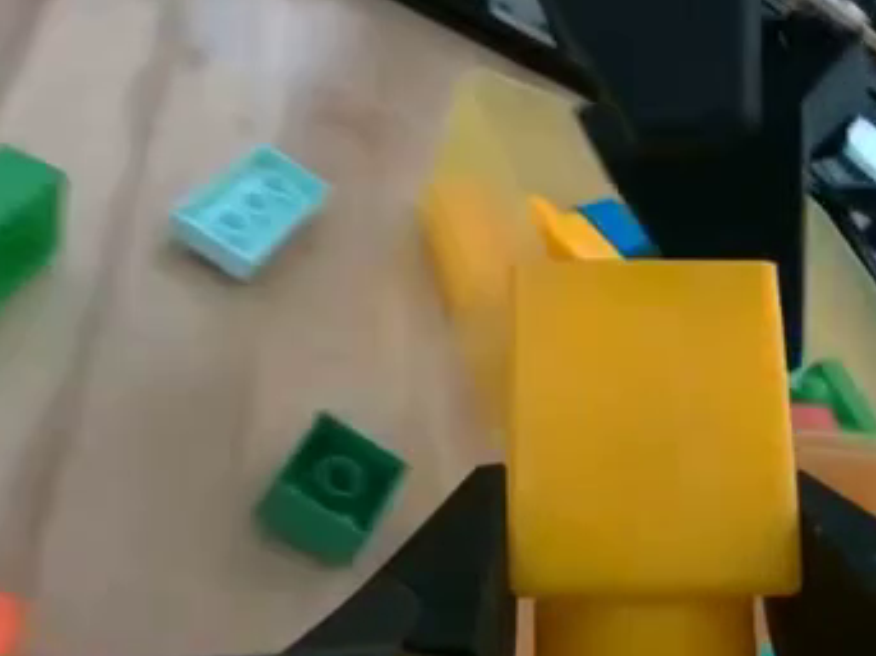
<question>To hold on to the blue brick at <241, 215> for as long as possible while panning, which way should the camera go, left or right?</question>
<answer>left</answer>
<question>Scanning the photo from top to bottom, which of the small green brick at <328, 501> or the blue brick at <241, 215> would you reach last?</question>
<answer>the small green brick</answer>
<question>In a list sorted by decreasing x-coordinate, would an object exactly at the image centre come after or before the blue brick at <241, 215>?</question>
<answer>before</answer>
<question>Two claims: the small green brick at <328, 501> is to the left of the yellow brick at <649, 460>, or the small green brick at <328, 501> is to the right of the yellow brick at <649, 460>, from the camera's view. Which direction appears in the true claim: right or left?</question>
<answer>left</answer>
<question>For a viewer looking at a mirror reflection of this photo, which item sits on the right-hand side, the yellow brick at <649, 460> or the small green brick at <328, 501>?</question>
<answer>the small green brick</answer>
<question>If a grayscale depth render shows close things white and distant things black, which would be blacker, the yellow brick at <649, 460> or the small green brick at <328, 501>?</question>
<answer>the small green brick</answer>
